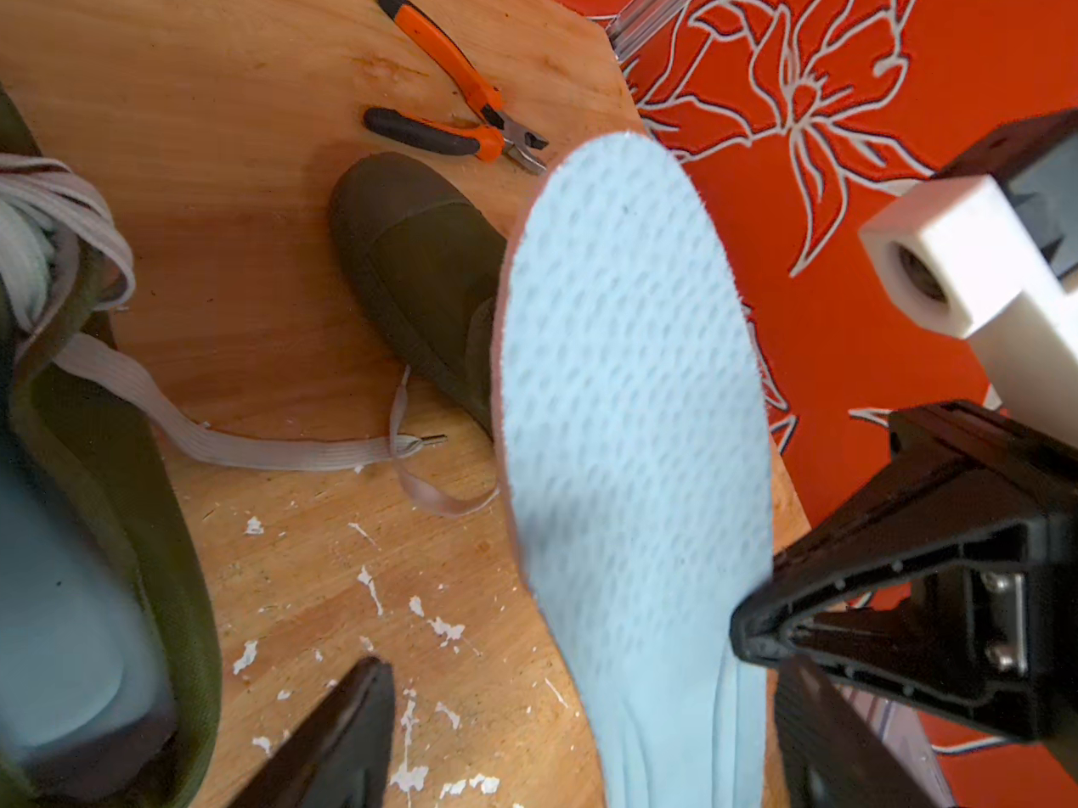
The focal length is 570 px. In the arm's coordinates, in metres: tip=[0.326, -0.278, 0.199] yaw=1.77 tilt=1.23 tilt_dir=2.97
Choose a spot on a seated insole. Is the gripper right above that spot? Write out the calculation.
Seated insole: pixel (47, 631)
Spot straight below the gripper: (216, 735)
Offset right in the picture ~ -0.059 m
Offset up in the picture ~ 0.021 m
Picture right, in the arm's axes = (cos(yaw), sin(yaw)) = (cos(1.77), sin(1.77)) = (-0.198, 0.980)
Picture up, in the arm's axes = (-sin(yaw), cos(yaw)) = (-0.980, -0.198)
Move = offset right * picture right + offset up * picture up = -0.059 * (-0.198, 0.980) + 0.021 * (-0.980, -0.198) = (-0.009, -0.062) m
New position = tip + move = (0.326, -0.278) + (-0.009, -0.062) = (0.317, -0.340) m
Length of the move = sqrt((-0.009)**2 + (-0.062)**2) = 0.063 m
Lined up (within 0.02 m)? 0.063 >= 0.02, so no
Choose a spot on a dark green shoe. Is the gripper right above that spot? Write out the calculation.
Dark green shoe: pixel (415, 242)
Spot straight below the gripper: (216, 735)
Offset right in the picture ~ 0.014 m
Offset up in the picture ~ 0.203 m
Picture right, in the arm's axes = (cos(yaw), sin(yaw)) = (cos(1.77), sin(1.77)) = (-0.198, 0.980)
Picture up, in the arm's axes = (-sin(yaw), cos(yaw)) = (-0.980, -0.198)
Move = offset right * picture right + offset up * picture up = 0.014 * (-0.198, 0.980) + 0.203 * (-0.980, -0.198) = (-0.202, -0.026) m
New position = tip + move = (0.326, -0.278) + (-0.202, -0.026) = (0.124, -0.304) m
Length of the move = sqrt((-0.202)**2 + (-0.026)**2) = 0.204 m
Lined up (within 0.02 m)? 0.204 >= 0.02, so no
